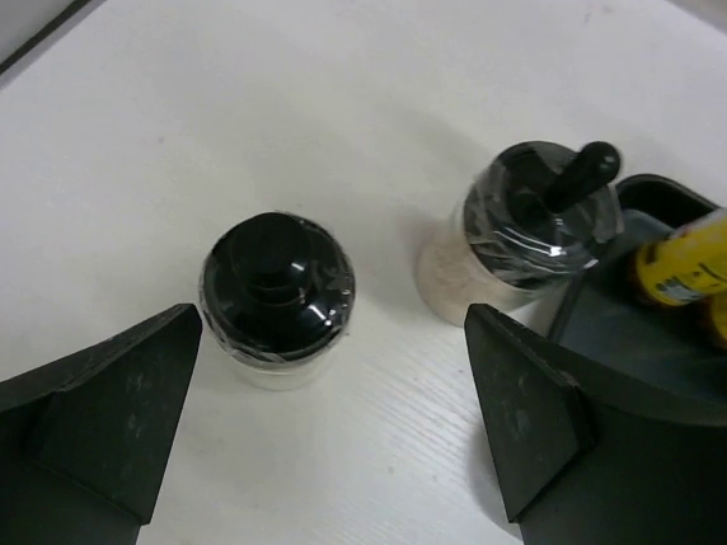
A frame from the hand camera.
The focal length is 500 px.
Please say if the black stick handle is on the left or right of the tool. Right.
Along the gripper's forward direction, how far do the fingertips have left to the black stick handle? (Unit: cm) 5.6 centimetres.
